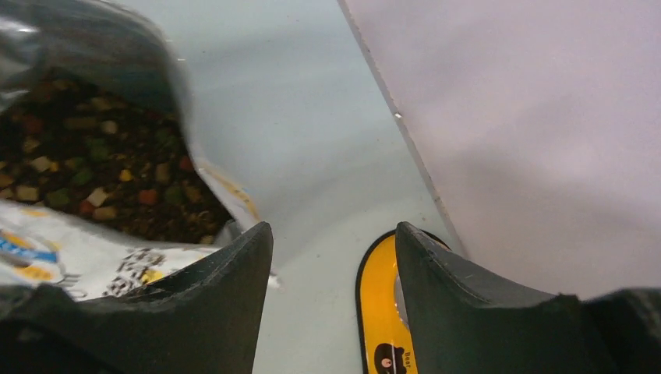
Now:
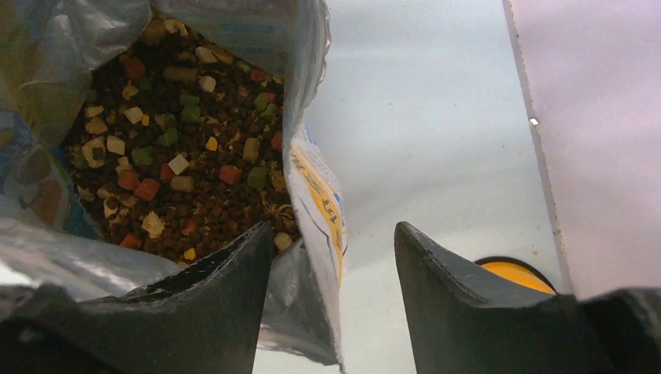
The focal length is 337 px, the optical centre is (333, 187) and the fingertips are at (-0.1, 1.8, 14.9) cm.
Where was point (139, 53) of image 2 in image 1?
[33, 111]
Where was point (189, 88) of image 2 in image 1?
[91, 133]
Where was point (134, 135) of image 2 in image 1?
[45, 181]
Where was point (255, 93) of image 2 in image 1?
[154, 129]
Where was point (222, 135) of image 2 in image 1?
[133, 166]
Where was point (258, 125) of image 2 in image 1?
[164, 153]
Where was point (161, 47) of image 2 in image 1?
[55, 102]
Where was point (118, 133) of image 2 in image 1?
[26, 182]
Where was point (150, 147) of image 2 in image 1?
[64, 188]
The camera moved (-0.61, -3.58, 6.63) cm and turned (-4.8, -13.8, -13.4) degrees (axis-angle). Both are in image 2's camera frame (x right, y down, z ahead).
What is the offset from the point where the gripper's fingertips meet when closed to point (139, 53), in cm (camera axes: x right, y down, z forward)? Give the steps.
Same point in image 1: (33, 111)
Lens distortion: small
Without the rotation = (33, 111) rotated by (4.8, 13.8, 13.4) degrees = (172, 44)
Parallax in x = 172 - 139 = 33 px
Pixels from centre = 172 - 333 = -161 px
Depth = (focal length × move right - pixels from centre × move ahead) / parallax = (337 × (-0.61) - (-161) × 6.63) / 33 = (-205.57 - (-1067.43)) / 33 = 861.86 / 33 = 26.1 cm
Right of the camera ≈ -15.1 cm
Down from the camera ≈ -10.6 cm
From the fingertips = (right, down, depth) - fingertips = (-15.1, -10.6, 26.1) - (-0.1, 1.8, 14.9) = (-15.0, -12.4, 11.2) cm
Would closing now pinch that exact spot? no
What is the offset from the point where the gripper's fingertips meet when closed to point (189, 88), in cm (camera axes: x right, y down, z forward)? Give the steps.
Same point in image 1: (91, 133)
Lens distortion: small, but the shift is too small to rely on once the turn is undone
Depth ≈ 26.3 cm
Right of the camera ≈ -11.4 cm
Down from the camera ≈ -7.8 cm
From the fingertips = (right, down, depth) - fingertips = (-11.4, -7.8, 26.3) - (-0.1, 1.8, 14.9) = (-11.3, -9.6, 11.4) cm
Would closing now pinch that exact spot? no
